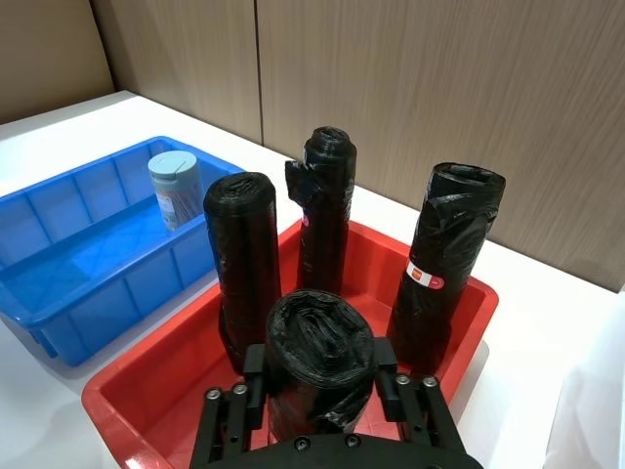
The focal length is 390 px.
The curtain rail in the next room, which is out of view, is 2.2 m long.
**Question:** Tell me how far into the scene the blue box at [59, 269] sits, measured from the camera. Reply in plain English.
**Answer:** The depth is 38.2 centimeters.

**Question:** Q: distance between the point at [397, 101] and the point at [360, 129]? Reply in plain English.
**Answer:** It's about 6.4 centimeters.

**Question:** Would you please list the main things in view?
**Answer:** Black plastic rolls, two plastic bins, a lidded container, a gripper

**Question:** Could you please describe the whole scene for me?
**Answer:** A gripper is holding or reaching for a black plastic roll over a red bin that also contains other black rolls. Next to it on the white surface is a blue bin with a small lidded container inside. A wood-grain panel stands behind them.

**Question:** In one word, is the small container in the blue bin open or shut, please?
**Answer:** Shut

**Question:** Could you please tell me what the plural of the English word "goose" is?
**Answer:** The plural of "goose" is "geese".

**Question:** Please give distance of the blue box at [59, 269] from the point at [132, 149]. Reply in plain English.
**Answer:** About 15.2 centimeters, straight-line.

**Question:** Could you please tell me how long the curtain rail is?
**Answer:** 2.2 m

